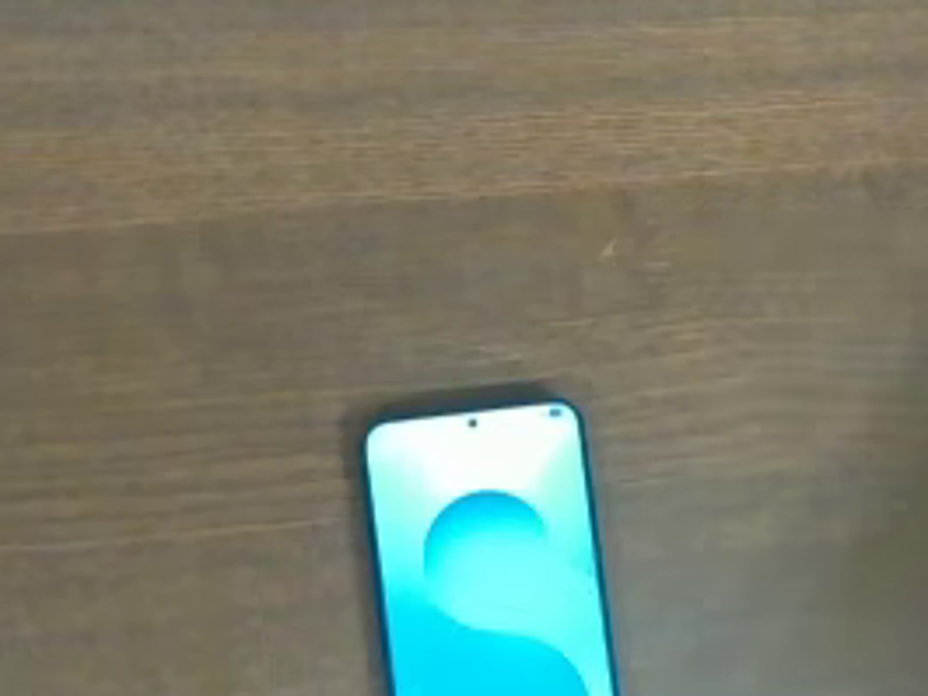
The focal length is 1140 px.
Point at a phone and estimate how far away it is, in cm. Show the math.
Pixel: (474, 473)
Endpoints: (386, 663), (609, 635)
Size in the image = √((609 - 386)² + (663 - 635)²) = 225 px
True size ≈ 7.4 cm
Distance = focal length · true size / size in the image = 1140 · 7.4 / 225 = 37.5 cm
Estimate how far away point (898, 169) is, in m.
0.43
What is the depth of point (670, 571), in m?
0.40
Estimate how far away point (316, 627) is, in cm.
37.4
